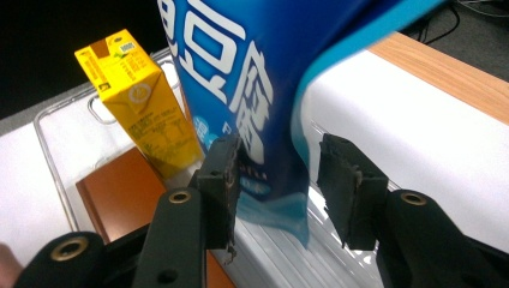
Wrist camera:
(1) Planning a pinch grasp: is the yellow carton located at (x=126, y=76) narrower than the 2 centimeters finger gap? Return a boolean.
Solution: False
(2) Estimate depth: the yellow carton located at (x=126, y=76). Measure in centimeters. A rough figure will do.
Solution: 16 centimeters
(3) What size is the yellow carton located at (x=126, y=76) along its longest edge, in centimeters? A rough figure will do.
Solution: 12 centimeters
